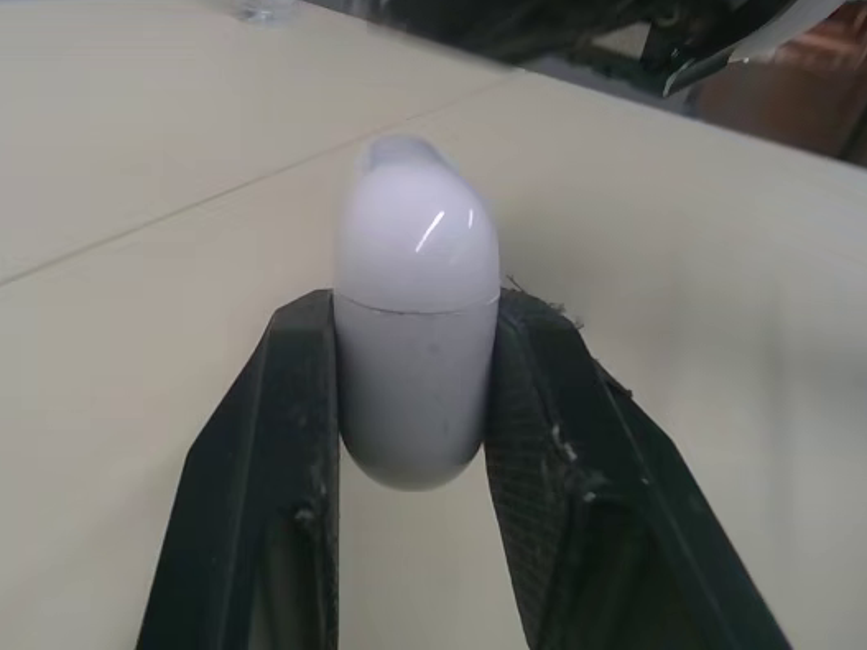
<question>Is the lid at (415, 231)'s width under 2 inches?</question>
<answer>yes</answer>
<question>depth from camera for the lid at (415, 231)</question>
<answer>roughly 74 millimetres</answer>
